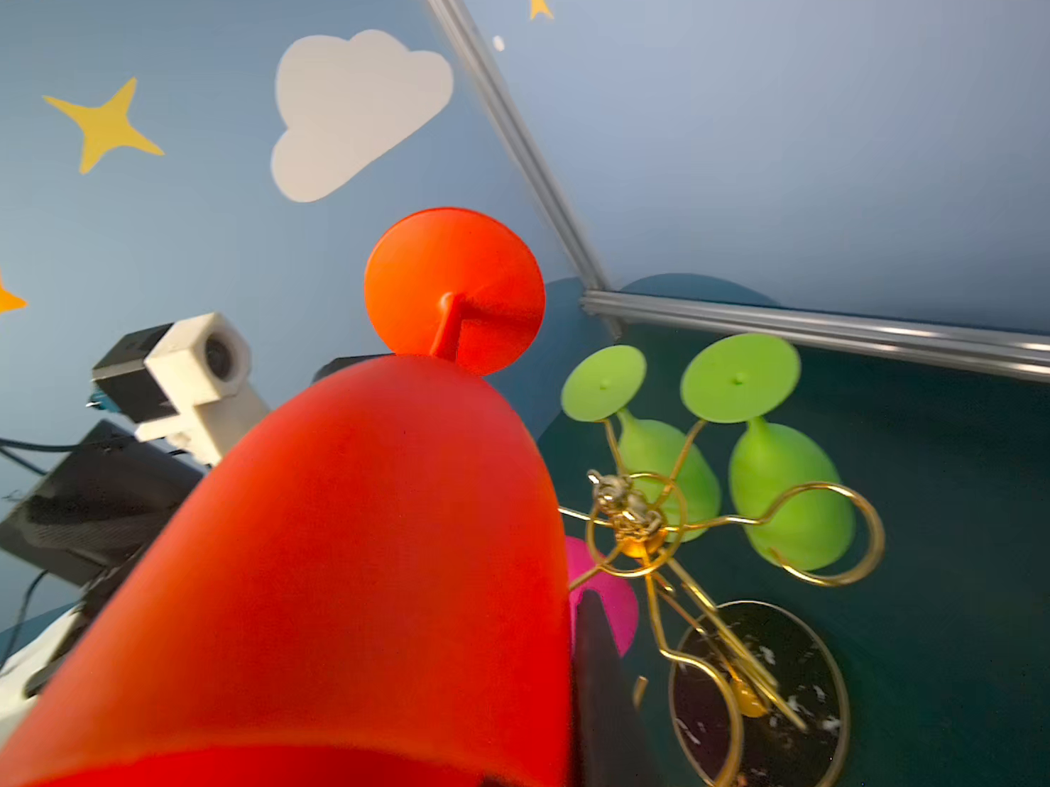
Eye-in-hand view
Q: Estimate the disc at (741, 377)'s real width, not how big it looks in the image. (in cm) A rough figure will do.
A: 8 centimeters.
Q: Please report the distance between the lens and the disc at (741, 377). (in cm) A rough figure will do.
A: 32 centimeters.
